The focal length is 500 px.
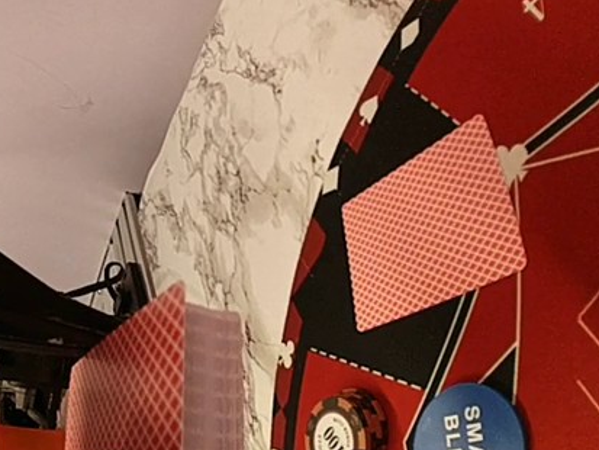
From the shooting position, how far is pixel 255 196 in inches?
12.83

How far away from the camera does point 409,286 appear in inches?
7.97

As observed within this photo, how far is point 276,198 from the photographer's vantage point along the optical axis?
1.004 feet

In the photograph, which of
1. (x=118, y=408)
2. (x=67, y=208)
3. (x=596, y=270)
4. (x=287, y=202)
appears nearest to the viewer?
(x=118, y=408)

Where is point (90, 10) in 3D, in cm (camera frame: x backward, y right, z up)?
(-45.4, -21.0, 22.4)

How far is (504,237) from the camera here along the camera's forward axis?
169mm

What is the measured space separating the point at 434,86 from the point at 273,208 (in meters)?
0.13

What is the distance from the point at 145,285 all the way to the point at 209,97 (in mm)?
200

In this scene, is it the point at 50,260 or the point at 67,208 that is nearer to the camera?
the point at 67,208

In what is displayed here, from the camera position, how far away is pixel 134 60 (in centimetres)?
50.7

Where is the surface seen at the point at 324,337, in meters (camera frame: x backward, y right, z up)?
(-0.241, 0.013, -0.055)

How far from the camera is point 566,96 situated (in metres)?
0.15

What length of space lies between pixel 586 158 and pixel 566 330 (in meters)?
0.06

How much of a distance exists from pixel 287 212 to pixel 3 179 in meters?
0.44

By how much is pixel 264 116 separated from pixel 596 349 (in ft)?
0.85

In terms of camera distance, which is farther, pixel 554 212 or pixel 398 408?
pixel 398 408

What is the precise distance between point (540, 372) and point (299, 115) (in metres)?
0.20

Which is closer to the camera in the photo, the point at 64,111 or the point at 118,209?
the point at 64,111

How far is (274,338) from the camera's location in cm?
27.6

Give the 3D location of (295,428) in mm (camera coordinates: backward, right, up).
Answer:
(-244, 0, -105)

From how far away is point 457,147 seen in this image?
193 mm

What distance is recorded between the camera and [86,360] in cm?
12.5

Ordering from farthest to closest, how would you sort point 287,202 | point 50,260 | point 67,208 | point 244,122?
point 50,260 → point 67,208 → point 244,122 → point 287,202
